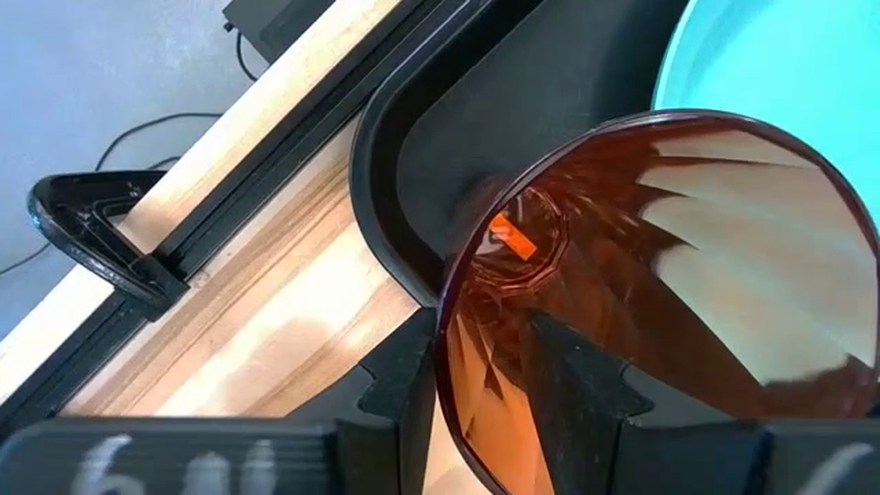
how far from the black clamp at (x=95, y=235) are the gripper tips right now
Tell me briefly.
The gap between the jaw tips and the black clamp at (x=95, y=235) is about 19.5 centimeters.
